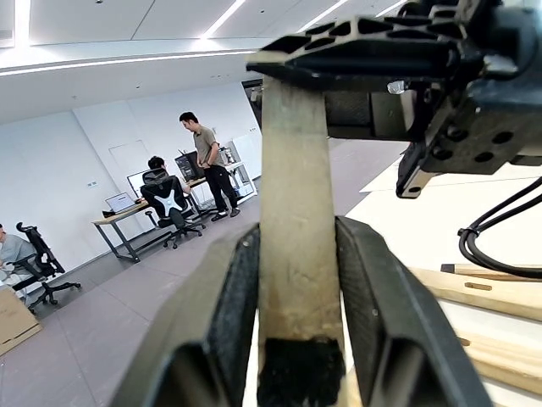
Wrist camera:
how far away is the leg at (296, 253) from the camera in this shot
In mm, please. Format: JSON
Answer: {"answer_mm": 85}
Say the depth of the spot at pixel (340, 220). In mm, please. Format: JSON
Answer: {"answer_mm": 87}
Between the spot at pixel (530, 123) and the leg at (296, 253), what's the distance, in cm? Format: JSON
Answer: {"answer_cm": 9.9}
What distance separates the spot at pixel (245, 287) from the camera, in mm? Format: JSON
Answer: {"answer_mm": 71}
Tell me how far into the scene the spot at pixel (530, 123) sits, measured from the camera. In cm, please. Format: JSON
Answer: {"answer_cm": 9.3}
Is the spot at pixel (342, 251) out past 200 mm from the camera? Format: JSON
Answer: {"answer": false}
